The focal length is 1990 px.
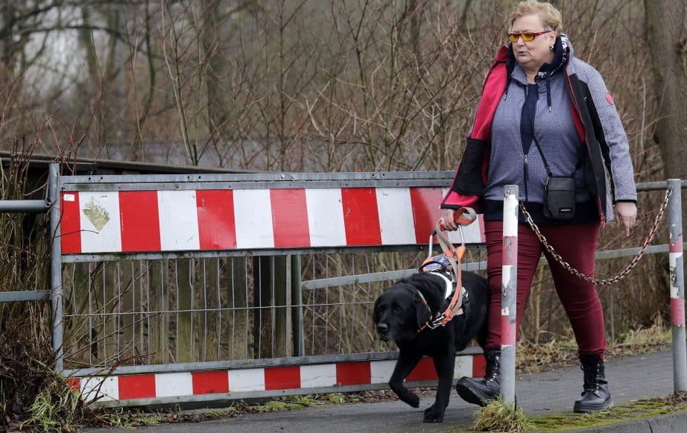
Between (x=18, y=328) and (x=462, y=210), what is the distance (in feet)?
7.94

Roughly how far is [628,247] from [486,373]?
9.08 meters

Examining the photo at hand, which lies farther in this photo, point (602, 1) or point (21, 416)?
point (602, 1)

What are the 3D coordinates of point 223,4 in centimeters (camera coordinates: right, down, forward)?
(-137, -241, 2262)

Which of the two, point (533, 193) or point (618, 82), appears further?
point (618, 82)

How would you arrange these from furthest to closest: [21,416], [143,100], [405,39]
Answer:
1. [143,100]
2. [405,39]
3. [21,416]

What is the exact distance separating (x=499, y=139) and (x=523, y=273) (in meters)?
0.71

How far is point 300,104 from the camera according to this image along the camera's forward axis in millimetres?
18984

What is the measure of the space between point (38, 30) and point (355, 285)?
93.9ft

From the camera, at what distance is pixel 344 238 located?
11.2 meters

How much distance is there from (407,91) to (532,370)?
130 inches

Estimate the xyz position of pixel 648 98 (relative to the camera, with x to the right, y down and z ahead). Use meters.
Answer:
(3.23, -1.25, 21.14)

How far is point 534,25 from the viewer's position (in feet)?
33.3

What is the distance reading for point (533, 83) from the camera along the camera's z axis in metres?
10.3

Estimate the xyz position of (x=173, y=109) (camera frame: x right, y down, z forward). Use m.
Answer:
(-2.02, -1.27, 23.59)

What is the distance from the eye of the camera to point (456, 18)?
61.5ft

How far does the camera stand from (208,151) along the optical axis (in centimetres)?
1979

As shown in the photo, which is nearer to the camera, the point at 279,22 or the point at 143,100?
the point at 279,22

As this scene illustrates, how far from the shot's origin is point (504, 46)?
10.6 meters

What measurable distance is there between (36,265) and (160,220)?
713 mm

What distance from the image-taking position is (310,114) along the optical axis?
18265 mm

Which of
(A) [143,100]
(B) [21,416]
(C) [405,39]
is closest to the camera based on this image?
(B) [21,416]

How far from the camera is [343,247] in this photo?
442 inches
